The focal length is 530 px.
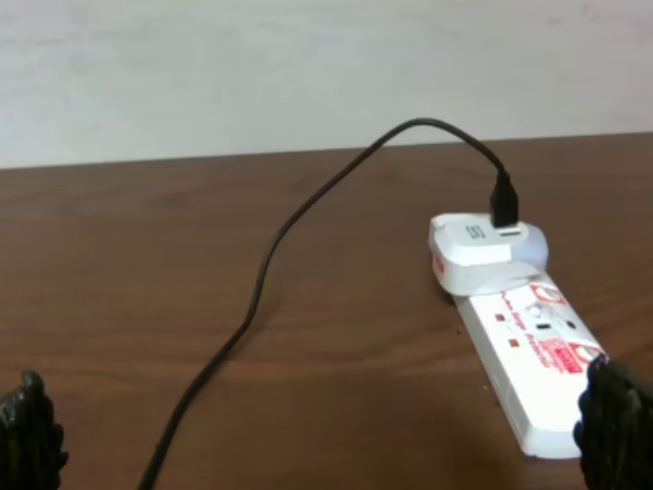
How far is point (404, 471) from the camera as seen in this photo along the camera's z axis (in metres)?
0.27

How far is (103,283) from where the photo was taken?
411mm

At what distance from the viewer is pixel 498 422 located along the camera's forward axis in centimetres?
29.3

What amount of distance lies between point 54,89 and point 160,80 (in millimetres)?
116

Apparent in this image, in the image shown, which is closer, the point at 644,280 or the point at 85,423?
the point at 85,423

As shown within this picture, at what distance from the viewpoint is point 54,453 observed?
0.308ft

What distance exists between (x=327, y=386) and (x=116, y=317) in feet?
0.54

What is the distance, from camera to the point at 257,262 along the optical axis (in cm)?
43.0

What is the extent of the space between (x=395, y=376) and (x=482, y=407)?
5.2cm

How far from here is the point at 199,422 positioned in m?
0.30

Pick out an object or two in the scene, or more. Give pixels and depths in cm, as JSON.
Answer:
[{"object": "white adapter", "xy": [484, 245], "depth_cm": 33.3}, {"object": "white wall", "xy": [278, 41], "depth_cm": 54.9}, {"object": "socket", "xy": [533, 350], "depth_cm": 30.2}]

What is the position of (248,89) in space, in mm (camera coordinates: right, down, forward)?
(-85, -170, 572)

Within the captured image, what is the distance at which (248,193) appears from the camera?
20.91 inches

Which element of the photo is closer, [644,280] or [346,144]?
[644,280]

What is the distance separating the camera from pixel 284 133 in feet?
1.98

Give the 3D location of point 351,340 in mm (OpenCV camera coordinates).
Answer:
(16, 62, 349)

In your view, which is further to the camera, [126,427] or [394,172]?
[394,172]

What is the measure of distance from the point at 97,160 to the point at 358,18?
335 millimetres
